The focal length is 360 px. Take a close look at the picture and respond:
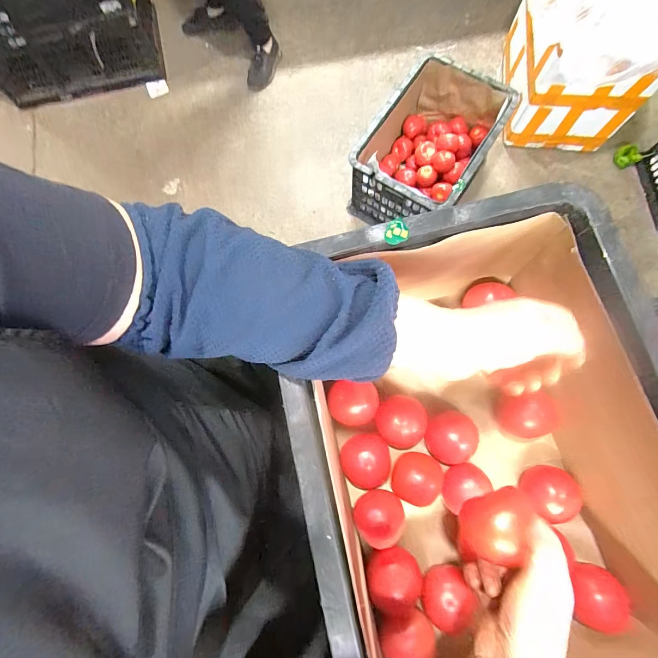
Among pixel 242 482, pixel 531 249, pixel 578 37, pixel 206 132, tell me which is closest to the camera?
pixel 242 482

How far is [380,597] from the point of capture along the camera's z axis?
407mm

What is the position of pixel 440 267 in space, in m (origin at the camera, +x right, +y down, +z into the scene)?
(0.138, -0.075, 0.441)

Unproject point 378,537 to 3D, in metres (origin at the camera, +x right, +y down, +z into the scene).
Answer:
(0.058, 0.247, 0.424)

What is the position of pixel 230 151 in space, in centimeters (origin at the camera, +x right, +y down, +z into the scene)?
(-41.0, -74.0, 149.7)

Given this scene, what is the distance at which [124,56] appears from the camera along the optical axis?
1431 millimetres

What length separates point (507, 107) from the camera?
1122 millimetres

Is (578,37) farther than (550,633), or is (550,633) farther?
(578,37)

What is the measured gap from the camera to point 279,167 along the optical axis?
143.1 centimetres

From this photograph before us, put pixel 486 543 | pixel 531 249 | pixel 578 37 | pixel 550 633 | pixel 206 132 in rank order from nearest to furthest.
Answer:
1. pixel 550 633
2. pixel 486 543
3. pixel 531 249
4. pixel 578 37
5. pixel 206 132

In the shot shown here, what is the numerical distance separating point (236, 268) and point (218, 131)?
61.08 inches

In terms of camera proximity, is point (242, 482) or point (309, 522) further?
point (242, 482)

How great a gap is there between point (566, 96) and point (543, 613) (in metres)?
1.448

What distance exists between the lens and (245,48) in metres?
1.519

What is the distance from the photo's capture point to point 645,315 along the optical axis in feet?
1.060

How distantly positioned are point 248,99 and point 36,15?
0.732 m

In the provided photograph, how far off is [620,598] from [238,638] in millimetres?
428

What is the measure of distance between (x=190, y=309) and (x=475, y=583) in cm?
33.8

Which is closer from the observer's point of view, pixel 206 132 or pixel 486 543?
pixel 486 543

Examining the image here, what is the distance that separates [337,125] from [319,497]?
60.34 inches

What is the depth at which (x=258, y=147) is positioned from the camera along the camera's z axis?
1.476 metres

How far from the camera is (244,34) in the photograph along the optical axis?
151.2 cm

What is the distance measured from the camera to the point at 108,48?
138.5cm
